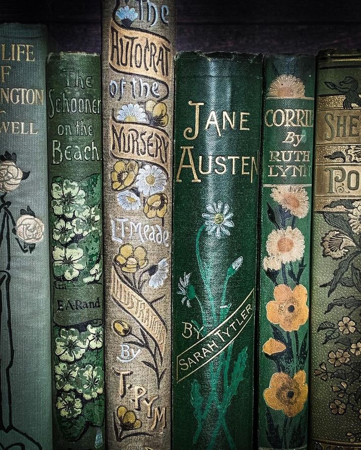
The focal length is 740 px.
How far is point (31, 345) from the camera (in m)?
0.33
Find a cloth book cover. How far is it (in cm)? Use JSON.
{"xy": [75, 250], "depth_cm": 32.5}
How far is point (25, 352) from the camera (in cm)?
33.1
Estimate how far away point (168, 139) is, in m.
0.32
